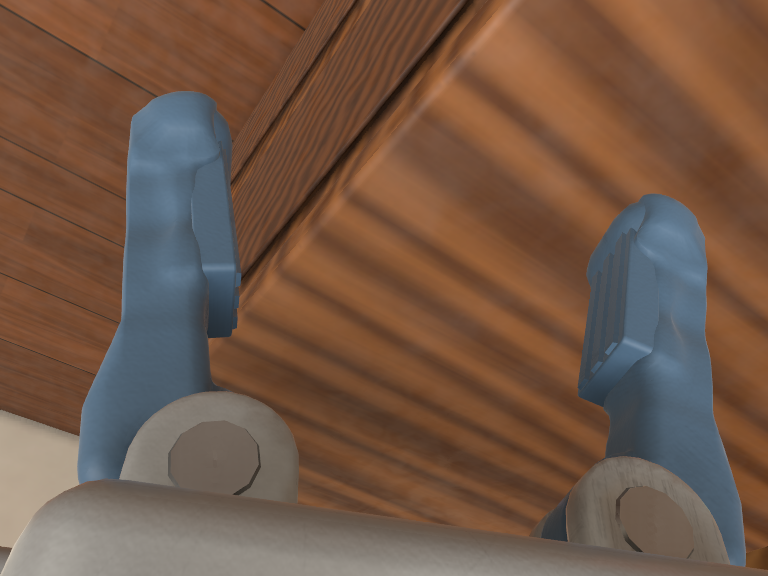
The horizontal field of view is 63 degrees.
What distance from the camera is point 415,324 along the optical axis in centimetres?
46.9

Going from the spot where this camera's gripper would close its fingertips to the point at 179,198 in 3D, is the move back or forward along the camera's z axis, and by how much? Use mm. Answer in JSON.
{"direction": "back", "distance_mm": 29}

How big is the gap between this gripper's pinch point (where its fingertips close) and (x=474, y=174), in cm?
25.7

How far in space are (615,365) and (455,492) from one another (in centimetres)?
60.1

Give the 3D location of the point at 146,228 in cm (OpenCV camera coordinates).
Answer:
(-3.4, -0.9, 8.9)

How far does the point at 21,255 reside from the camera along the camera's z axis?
4.891 ft

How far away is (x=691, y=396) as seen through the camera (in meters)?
0.089

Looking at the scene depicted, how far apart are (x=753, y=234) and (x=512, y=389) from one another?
0.217 meters

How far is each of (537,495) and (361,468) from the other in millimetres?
191

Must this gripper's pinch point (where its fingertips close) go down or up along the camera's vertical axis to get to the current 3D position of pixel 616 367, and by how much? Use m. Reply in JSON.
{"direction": "down", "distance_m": 0.032}

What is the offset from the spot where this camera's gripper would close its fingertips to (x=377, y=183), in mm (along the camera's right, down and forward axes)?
(-12, -44, 256)

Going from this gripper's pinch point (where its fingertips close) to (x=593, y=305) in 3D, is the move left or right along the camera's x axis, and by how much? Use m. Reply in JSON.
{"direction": "right", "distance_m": 0.031}

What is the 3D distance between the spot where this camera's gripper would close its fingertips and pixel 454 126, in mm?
239

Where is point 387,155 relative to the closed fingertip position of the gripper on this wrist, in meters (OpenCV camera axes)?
(-0.006, -0.058, 0.242)

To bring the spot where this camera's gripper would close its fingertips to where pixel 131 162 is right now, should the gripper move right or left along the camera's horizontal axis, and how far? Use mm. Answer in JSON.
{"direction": "left", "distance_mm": 47}

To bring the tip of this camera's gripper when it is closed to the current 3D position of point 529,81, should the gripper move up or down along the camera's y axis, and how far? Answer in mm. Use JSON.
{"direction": "up", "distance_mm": 89}

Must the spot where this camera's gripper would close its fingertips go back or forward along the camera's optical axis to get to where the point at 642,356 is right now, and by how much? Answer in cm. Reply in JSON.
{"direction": "back", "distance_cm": 2.8}

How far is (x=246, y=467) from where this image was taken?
65 millimetres

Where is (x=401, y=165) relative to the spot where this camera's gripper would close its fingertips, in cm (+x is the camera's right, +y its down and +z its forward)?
(0.3, -5.3, 24.6)

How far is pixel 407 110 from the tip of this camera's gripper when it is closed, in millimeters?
241
